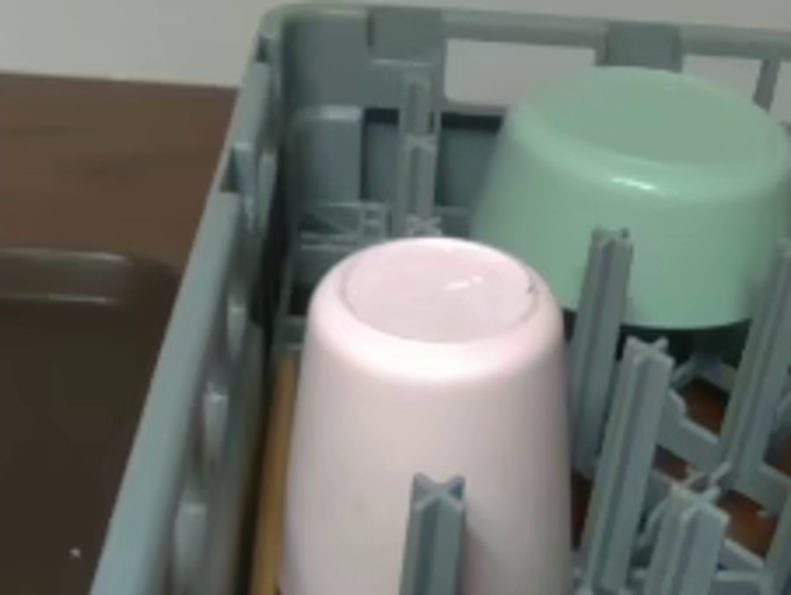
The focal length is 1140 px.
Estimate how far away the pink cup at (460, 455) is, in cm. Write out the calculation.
True size: about 6.2 cm
Edge pixels: (292, 455), (565, 455)
Size in the image = 565 - 292 = 273 px
Depth = focal length * true size / size in the image = 1140 * 6.2 / 273 = 25.9 cm
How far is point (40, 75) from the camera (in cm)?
61.7
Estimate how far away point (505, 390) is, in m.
0.24
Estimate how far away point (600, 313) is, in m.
0.33
